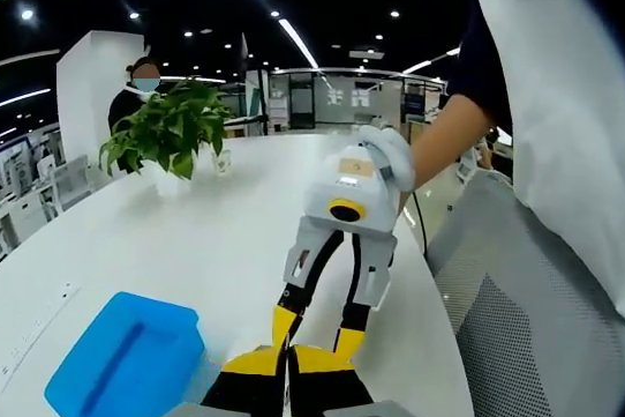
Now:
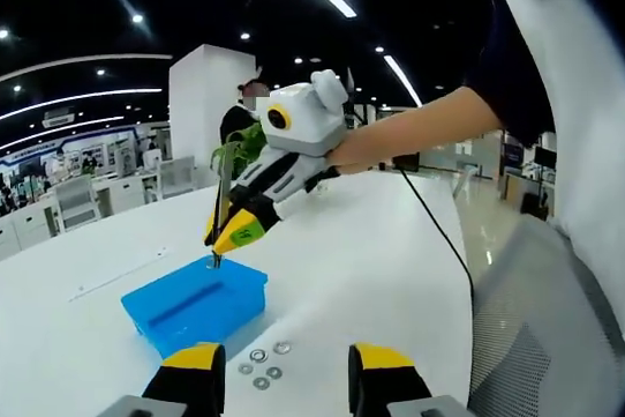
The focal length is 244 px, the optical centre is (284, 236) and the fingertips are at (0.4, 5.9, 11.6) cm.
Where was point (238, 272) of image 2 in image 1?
[160, 310]
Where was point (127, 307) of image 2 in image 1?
[53, 403]
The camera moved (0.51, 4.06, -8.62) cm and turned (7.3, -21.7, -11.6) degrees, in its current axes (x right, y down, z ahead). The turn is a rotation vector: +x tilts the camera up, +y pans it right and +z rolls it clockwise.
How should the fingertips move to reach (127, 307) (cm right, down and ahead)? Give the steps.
Match in image 1: (53, 403)
Lens distortion: too large to triangulate
Depth by eye ≈ 23.9 cm
Right of the camera ≈ -18.9 cm
Down from the camera ≈ 8.6 cm
From the fingertips = (right, down, depth) - fingertips = (-18.9, 8.6, 23.9) - (0.4, 5.9, 11.6) = (-19.3, 2.7, 12.3) cm
Would the fingertips close on that exact spot? no
